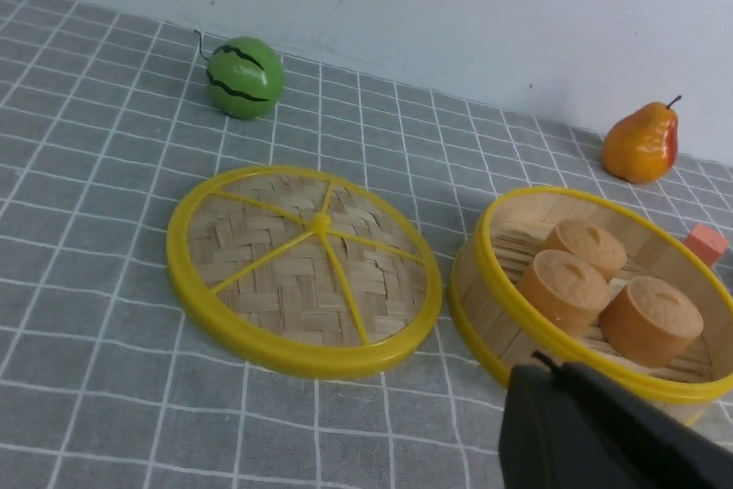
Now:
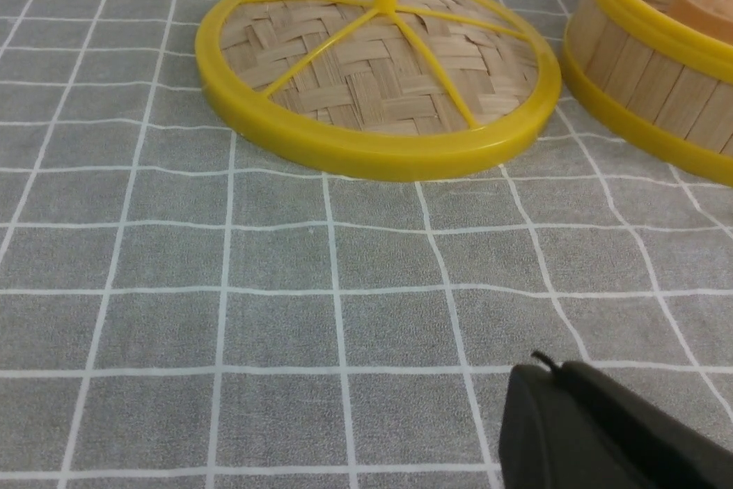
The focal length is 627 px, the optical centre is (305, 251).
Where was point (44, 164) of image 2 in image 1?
[28, 326]
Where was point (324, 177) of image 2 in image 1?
[246, 366]
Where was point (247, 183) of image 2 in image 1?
[185, 365]
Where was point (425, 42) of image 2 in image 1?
[343, 265]
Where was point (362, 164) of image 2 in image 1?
[276, 363]
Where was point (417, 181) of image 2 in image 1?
[316, 379]
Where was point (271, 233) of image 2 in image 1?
[195, 415]
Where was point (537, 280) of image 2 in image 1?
[385, 483]
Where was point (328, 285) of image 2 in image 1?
[230, 469]
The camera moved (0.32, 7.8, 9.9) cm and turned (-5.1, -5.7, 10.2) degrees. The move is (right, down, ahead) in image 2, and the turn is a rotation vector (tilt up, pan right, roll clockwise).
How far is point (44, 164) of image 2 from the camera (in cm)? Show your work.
Same point in image 1: (28, 326)
Lens distortion: small
Without the rotation = (28, 326) rotated by (5.1, 5.7, -10.2) degrees = (113, 309)
Parallax in y = 309 - 164 = 145 px
Pixels from centre = 309 - 251 = 58 px
Depth = (focal length × move down - pixels from centre × move ahead) / parallax = (627 × 7.8 - 58 × 9.9) / 145 = (4890.6 - 574.2) / 145 = 4316.4 / 145 = 29.8 cm
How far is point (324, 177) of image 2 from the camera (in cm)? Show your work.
Same point in image 1: (246, 366)
Lens distortion: small
Without the rotation = (246, 366) rotated by (5.1, 5.7, -10.2) degrees = (325, 312)
Parallax in y = 312 - 177 = 135 px
Pixels from centre = 312 - 251 = 61 px
Depth = (focal length × move down - pixels from centre × move ahead) / parallax = (627 × 7.8 - 61 × 9.9) / 135 = (4890.6 - 603.9) / 135 = 4286.7 / 135 = 31.8 cm
